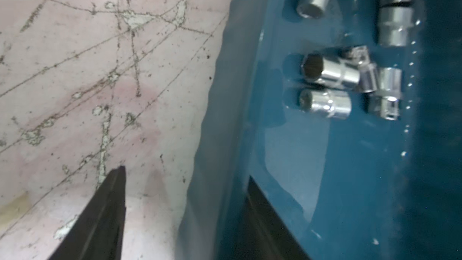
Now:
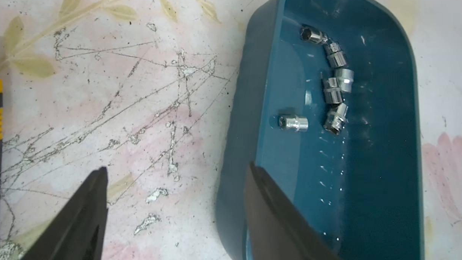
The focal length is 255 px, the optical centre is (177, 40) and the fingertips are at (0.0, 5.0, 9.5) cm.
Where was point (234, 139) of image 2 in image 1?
[206, 135]
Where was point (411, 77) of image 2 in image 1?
out of view
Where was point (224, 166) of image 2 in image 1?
[193, 177]
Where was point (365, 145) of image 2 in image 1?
[447, 140]
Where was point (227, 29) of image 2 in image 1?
out of view
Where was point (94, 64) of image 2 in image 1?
out of view
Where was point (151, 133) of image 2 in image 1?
[65, 125]
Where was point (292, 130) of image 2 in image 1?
[322, 114]
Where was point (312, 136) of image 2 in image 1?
[353, 120]
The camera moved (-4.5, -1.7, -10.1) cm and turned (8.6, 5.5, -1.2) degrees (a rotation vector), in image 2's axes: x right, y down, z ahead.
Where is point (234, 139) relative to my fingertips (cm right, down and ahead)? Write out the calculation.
Same point in image 1: (206, 135)
Lens distortion: small
With the camera's turn undone = (206, 135) rotated by (-8.6, -5.5, 1.2) degrees = (180, 181)
Shift in x = 180 - 234 = -54 px
Pixels from centre = 180 - 177 = 3 px
Depth = (focal length * move right - pixels from centre * move ahead) / shift = (255 * (-4.5) - 3 * (-10.1)) / (-54) = (-1147.5 - (-30.3)) / (-54) = -1117.2 / (-54) = 20.7 cm
Right of the camera ~ 4.6 cm
Down from the camera ~ 7.5 cm
Offset = (right, down, depth) - fingertips = (4.6, 7.5, 20.7) - (0.0, 5.0, 9.5) = (4.6, 2.5, 11.2) cm
Would the fingertips close on that exact spot? no
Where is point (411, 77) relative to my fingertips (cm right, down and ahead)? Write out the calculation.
Same point in image 1: out of view, so can't triangulate
Estimated depth ~ 24.2 cm
Right of the camera ~ 22.3 cm
Down from the camera ~ 3.3 cm
Offset = (right, down, depth) - fingertips = (22.3, 3.3, 24.2) - (0.0, 5.0, 9.5) = (22.3, -1.7, 14.7) cm
Would the fingertips close on that exact spot? no
